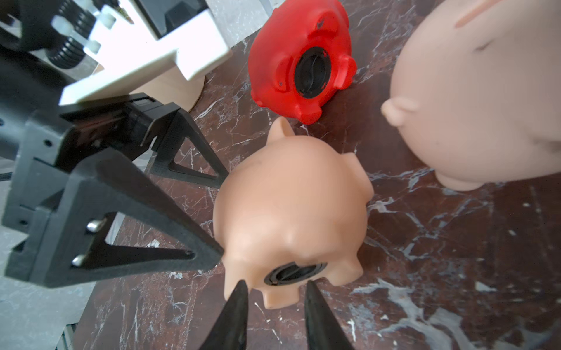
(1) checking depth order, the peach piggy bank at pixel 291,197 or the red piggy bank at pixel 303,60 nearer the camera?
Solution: the peach piggy bank
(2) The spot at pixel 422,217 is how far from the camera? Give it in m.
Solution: 0.150 metres
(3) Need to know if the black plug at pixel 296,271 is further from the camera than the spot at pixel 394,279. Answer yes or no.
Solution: no
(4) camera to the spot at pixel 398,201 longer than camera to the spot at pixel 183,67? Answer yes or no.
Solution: yes
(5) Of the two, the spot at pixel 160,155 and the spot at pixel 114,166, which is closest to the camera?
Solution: the spot at pixel 114,166
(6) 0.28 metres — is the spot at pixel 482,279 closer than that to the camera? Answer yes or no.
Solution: yes
